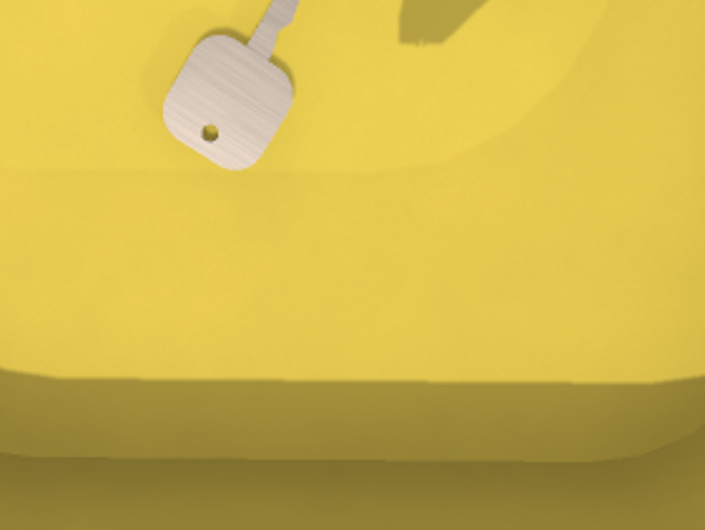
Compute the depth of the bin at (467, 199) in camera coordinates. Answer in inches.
Depth: 9.5 inches.
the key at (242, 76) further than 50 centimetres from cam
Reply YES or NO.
NO.
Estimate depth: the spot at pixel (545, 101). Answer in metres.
The depth is 0.240 metres.
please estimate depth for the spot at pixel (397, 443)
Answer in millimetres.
The camera is 252 millimetres from the spot at pixel (397, 443).
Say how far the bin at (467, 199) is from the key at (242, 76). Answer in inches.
2.4 inches
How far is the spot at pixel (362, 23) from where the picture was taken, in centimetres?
Maybe 23.1 centimetres.
